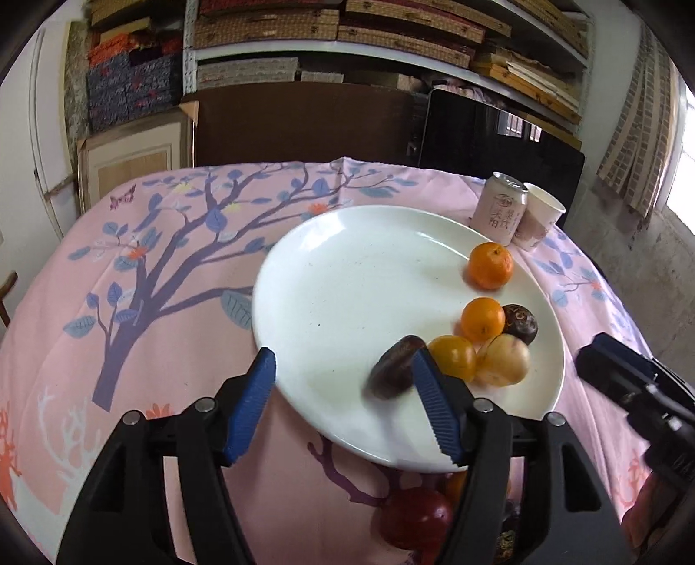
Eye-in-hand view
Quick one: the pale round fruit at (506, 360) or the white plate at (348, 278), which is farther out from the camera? It would be the white plate.
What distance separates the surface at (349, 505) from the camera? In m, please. About 0.112 m from the camera.
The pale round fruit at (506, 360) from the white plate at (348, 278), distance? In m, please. Straight line: 0.145 m.
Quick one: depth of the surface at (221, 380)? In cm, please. The depth is 15.7 cm.
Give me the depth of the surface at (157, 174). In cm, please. It's about 38.4 cm away.
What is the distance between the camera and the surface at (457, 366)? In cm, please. Approximately 14.8 cm.
